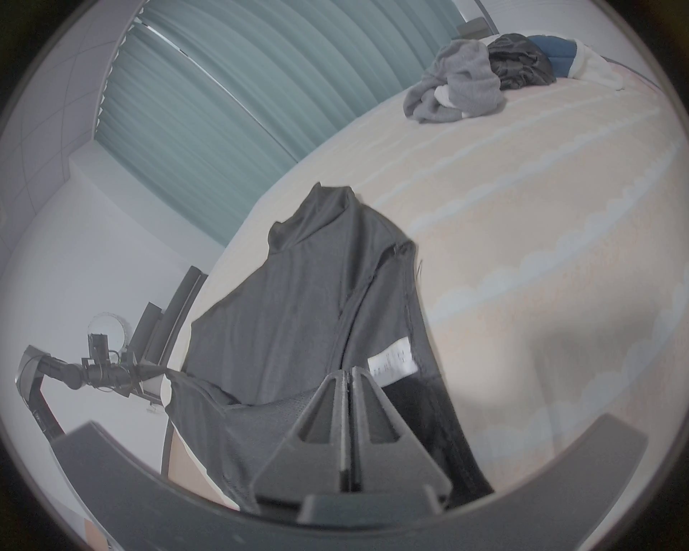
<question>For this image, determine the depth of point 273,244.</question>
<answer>About 0.322 metres from the camera.</answer>
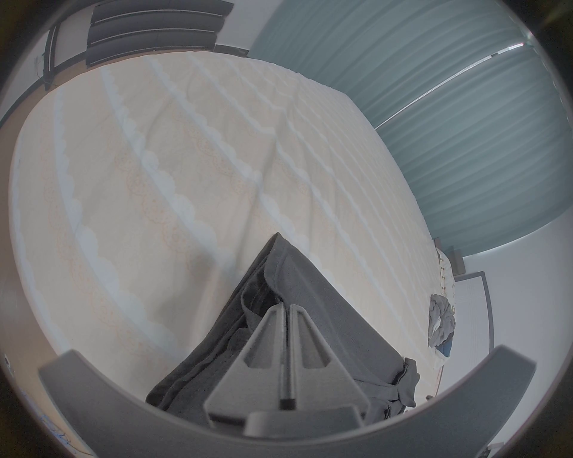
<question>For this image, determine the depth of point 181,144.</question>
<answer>About 0.125 metres from the camera.</answer>
